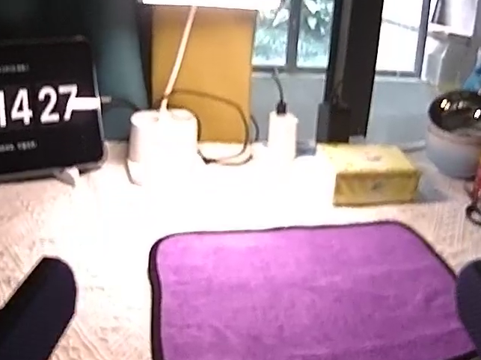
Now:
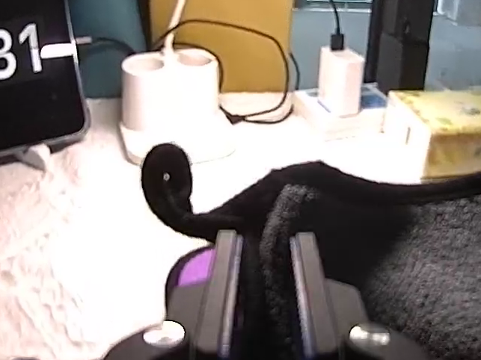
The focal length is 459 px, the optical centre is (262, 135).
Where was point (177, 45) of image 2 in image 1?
[169, 106]
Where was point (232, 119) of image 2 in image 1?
[206, 161]
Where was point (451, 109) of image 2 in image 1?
[358, 156]
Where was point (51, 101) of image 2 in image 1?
[80, 140]
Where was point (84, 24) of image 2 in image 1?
[106, 87]
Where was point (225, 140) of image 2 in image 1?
[200, 175]
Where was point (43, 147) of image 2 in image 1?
[74, 169]
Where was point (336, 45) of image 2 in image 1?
[281, 110]
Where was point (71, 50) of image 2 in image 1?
[96, 105]
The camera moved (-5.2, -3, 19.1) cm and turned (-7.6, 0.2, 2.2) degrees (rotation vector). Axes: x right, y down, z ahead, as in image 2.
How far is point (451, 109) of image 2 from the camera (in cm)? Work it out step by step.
In image 1: (358, 156)
Lens distortion: too large to triangulate
Estimated depth ≈ 40.4 cm
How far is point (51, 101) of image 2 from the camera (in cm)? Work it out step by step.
In image 1: (80, 140)
Lens distortion: too large to triangulate
Estimated depth ≈ 38.9 cm
